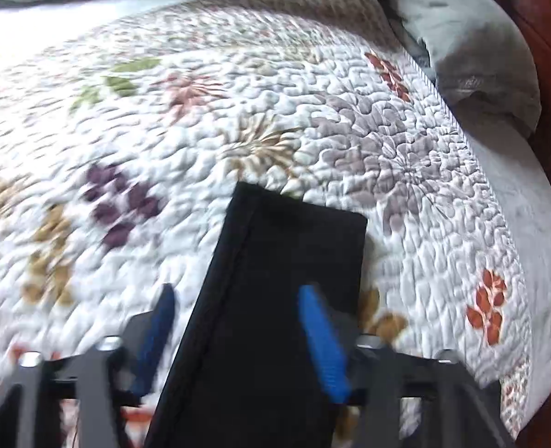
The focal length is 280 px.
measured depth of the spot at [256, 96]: 29 cm.
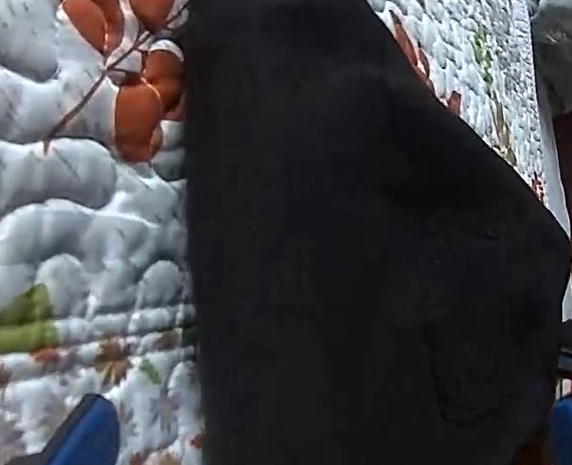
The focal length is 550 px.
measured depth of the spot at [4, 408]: 12 cm.
